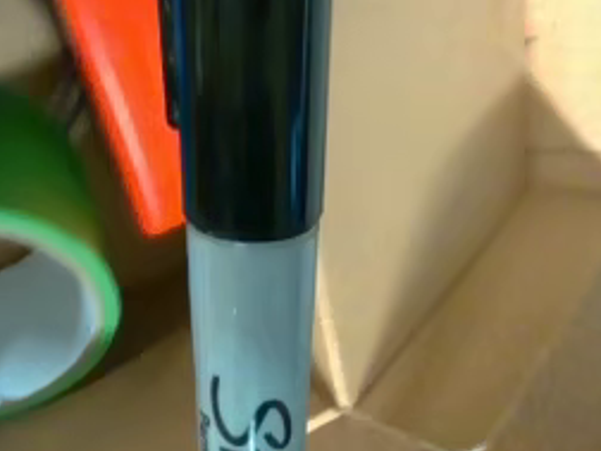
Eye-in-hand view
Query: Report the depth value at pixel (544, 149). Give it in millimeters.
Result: I'd say 283 mm.
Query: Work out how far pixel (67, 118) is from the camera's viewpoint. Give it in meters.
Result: Roughly 0.242 m from the viewpoint.
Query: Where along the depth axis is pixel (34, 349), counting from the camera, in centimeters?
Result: Depth: 21.5 cm.
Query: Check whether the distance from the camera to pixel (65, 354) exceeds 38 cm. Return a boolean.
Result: false
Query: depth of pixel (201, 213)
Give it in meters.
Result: Looks like 0.069 m.
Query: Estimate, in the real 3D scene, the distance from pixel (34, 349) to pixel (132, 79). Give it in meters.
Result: That's roughly 0.083 m.
